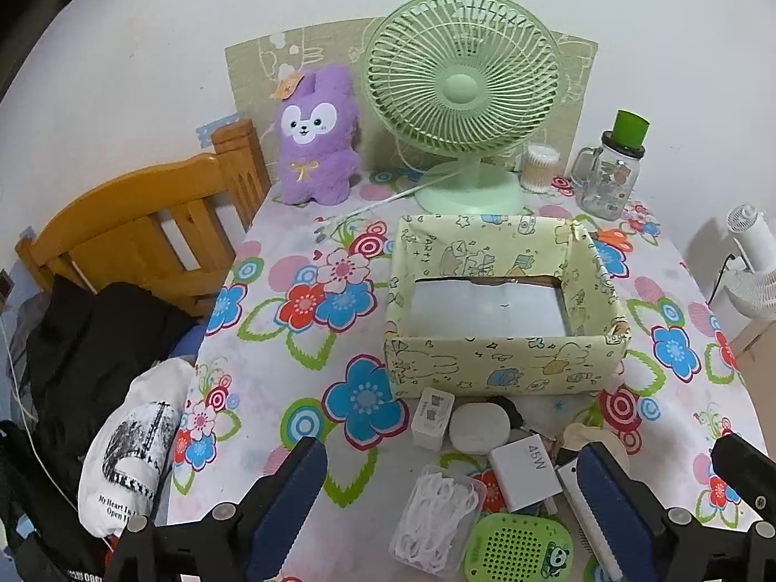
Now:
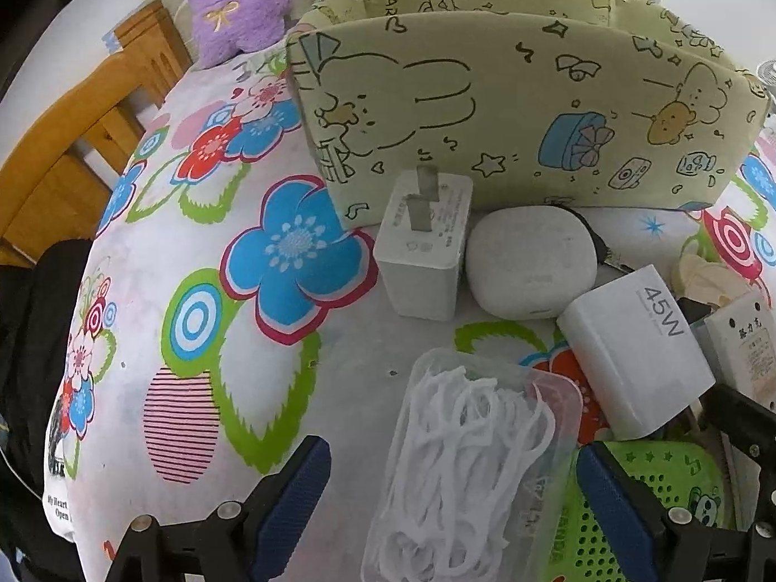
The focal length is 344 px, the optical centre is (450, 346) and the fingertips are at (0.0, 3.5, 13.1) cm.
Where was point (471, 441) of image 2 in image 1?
[440, 501]
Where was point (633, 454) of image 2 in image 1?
[516, 520]
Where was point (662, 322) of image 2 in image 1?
[534, 462]
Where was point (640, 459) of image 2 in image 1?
[520, 522]
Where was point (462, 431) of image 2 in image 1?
[437, 497]
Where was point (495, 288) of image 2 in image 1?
[459, 441]
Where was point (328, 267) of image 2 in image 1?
[384, 415]
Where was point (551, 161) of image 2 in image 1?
[493, 383]
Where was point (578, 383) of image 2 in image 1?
[493, 485]
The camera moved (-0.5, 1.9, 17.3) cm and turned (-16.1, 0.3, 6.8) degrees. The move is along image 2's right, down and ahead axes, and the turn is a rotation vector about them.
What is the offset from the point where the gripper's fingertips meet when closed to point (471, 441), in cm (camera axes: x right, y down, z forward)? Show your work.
In image 1: (440, 501)
Lens distortion: too large to triangulate
Depth ≈ 11.0 cm
Right of the camera = (x - centre x) * depth / focal length = (471 - 450) * 11.0 / 344 = 0.7 cm
Down from the camera = (y - centre y) * depth / focal length = (441 - 346) * 11.0 / 344 = 3.0 cm
From the fingertips = (right, down, depth) - fingertips = (0.7, 3.0, 11.0) - (0.0, 3.5, 13.1) = (0.7, -0.5, -2.1) cm
Between the fingers? yes
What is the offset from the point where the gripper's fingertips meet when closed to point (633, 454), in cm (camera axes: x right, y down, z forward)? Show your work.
In image 1: (516, 520)
Lens distortion: significant, but it mostly cancels in the depth
Without the rotation = (516, 520) rotated by (16.1, -0.3, -6.8) degrees = (521, 403)
Parallax in x = 521 - 633 = -112 px
Pixels from centre = 521 - 450 = 71 px
Depth = (focal length * move right - pixels from centre * move ahead) / parallax = (344 * (-0.5) - 71 * 17.3) / (-112) = (-172 - 1228.3) / (-112) = -1400.3 / (-112) = 12.5 cm
Right of the camera ≈ 7.7 cm
Down from the camera ≈ 4.6 cm
From the fingertips = (right, down, depth) - fingertips = (7.7, 4.6, 12.5) - (0.0, 3.5, 13.1) = (7.7, 1.1, -0.6) cm
Between the fingers? no
